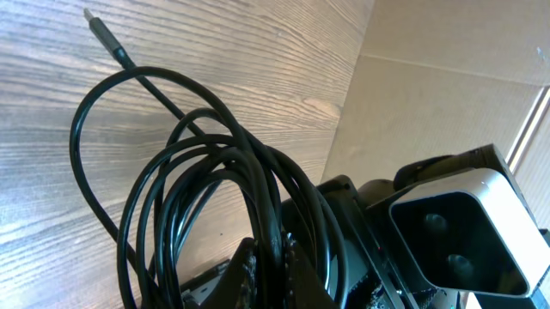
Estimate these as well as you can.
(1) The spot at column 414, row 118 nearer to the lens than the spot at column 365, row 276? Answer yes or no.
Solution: no
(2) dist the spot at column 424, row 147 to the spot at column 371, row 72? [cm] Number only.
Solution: 25.7
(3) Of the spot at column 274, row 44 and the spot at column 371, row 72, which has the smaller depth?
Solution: spot at column 274, row 44
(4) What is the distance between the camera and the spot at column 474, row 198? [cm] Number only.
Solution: 9.7
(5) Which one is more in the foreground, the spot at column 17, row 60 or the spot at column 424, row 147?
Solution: spot at column 17, row 60
